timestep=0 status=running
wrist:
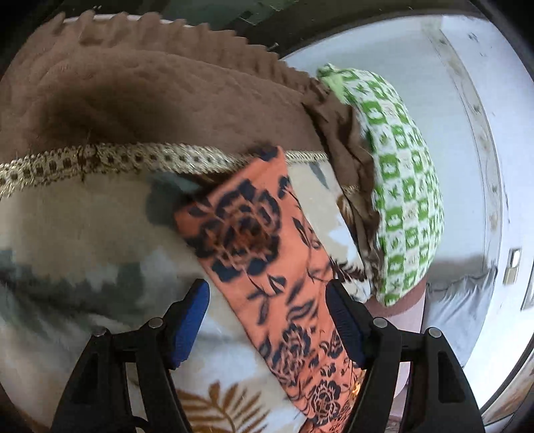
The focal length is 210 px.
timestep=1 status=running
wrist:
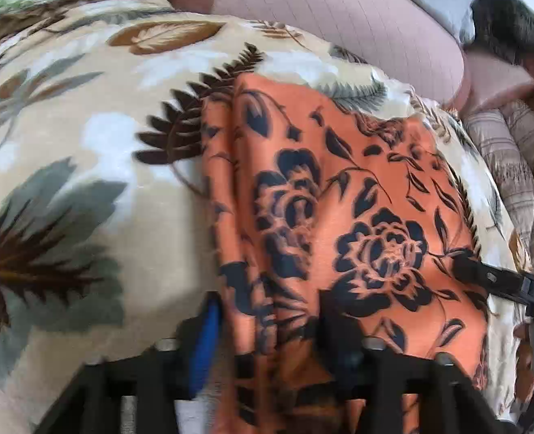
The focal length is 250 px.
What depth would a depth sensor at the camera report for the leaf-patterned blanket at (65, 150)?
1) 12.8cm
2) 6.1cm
1
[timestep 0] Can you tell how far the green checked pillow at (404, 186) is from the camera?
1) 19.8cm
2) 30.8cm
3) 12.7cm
2
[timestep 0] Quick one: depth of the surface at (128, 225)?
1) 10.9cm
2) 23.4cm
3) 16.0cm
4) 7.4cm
4
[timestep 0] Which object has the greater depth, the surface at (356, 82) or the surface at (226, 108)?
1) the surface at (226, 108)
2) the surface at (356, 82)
2
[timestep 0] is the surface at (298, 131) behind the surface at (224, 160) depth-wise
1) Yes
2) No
1
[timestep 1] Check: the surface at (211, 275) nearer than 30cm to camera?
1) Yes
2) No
1
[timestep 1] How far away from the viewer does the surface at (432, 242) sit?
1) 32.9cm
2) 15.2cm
2
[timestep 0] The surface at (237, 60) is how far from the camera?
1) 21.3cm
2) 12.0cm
2
